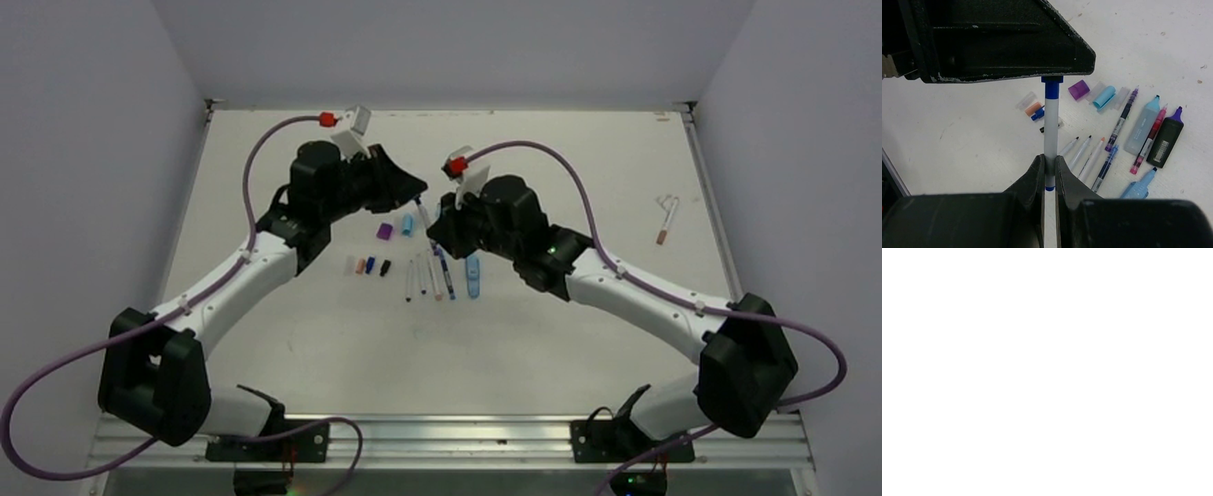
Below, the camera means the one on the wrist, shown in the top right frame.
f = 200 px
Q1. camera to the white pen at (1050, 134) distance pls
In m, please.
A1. Measured from the camera, the white pen at (1050, 134) is 0.133 meters away.

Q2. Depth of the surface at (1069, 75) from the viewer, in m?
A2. The distance from the camera to the surface at (1069, 75) is 0.114 meters.

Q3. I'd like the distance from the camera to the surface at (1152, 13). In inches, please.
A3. From where the picture was taken, the surface at (1152, 13) is about 14.7 inches away.

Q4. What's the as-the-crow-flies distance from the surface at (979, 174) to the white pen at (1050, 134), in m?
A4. The surface at (979, 174) and the white pen at (1050, 134) are 0.277 meters apart.

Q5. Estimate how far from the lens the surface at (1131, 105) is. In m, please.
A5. The surface at (1131, 105) is at a depth of 0.327 meters.

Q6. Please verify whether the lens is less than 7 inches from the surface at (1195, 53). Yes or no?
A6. no

